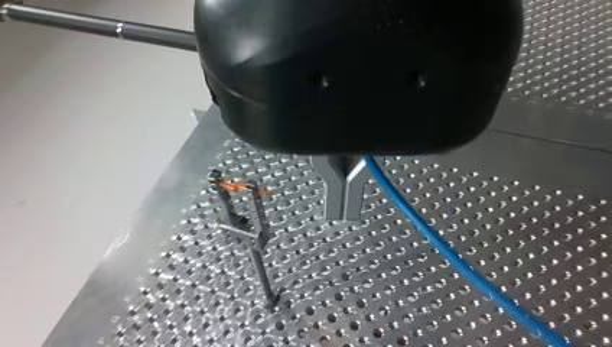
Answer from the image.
Euclidean the thin clip post at column 248, row 239–point column 22, row 239: 1.35 m
the thin clip post at column 248, row 239 z-depth: 0.29 m
more remote of point column 142, row 61 and point column 22, row 239: point column 142, row 61
deeper object, point column 71, row 110 vs point column 134, row 18: point column 134, row 18
point column 5, row 75 camera depth: 1.82 m
camera-to-point column 546, row 291 distance: 0.38 m
point column 224, row 140 depth estimate: 0.51 m
